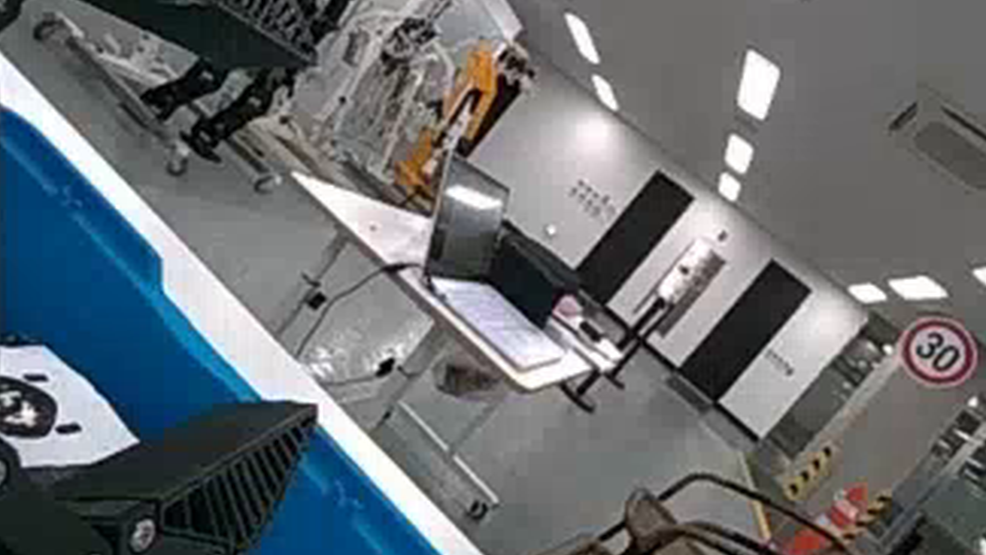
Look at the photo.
Query: Destination is the laptop. Moving the round sign there: closer to the camera or farther from the camera?
a) closer b) farther
Result: a
Query: Horizontal centring check: should the square vent move left or right, with the camera held still?
a) left b) right
Result: a
Query: Would the round sign be too wide for fingers opened to 78 centimetres?
a) No b) Yes
Result: a
